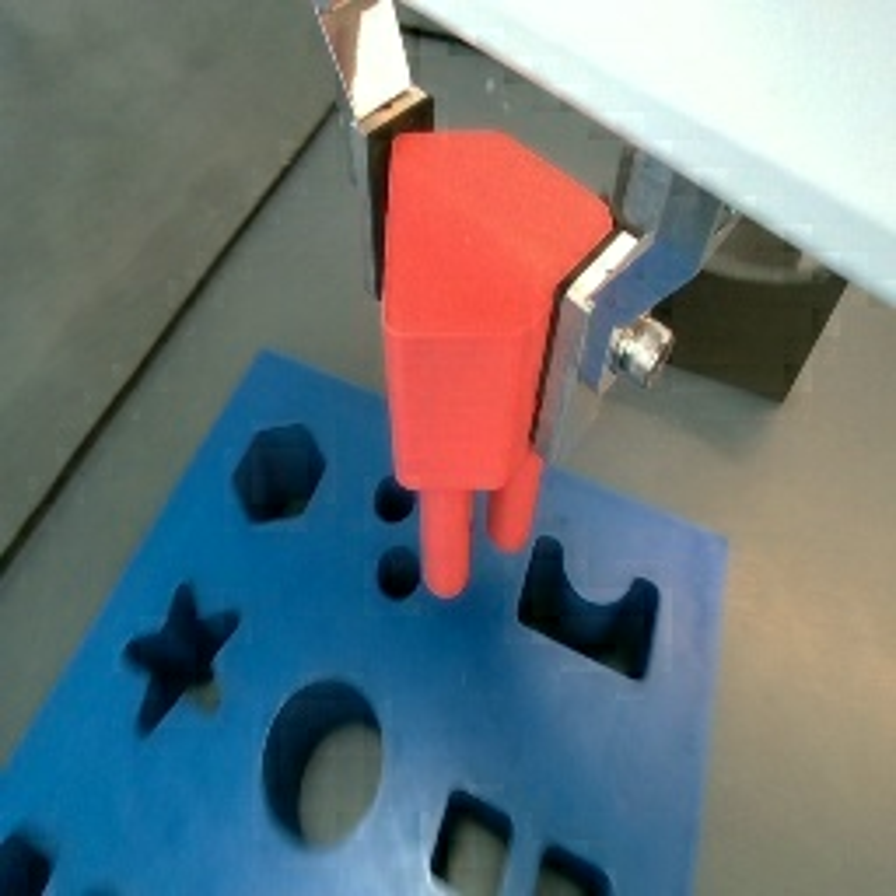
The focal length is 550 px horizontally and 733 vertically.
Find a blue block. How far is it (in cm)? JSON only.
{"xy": [575, 729], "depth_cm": 19.3}
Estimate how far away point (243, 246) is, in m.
0.40
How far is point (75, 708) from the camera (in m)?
0.21
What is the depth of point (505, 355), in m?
0.11
